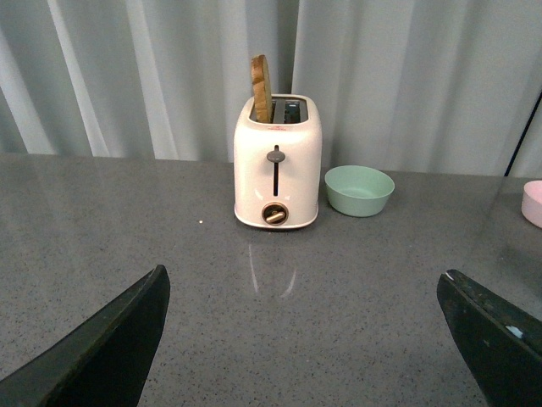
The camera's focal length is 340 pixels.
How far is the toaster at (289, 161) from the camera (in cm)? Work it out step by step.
Physical size ≈ 12.3 cm
Edges: (234, 161), (320, 161)
Size in pixels = 320 - 234 = 86 px
Distance from the camera = focal length * physical size / size in pixels = 340 * 12.3 / 86 = 48.6 cm
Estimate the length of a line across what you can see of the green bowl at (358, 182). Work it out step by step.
Physical size ≈ 11.2 cm
Edges: (327, 191), (392, 191)
Size in pixels = 392 - 327 = 65 px
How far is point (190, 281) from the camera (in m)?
0.440
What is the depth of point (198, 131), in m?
0.749
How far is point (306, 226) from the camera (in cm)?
55.2
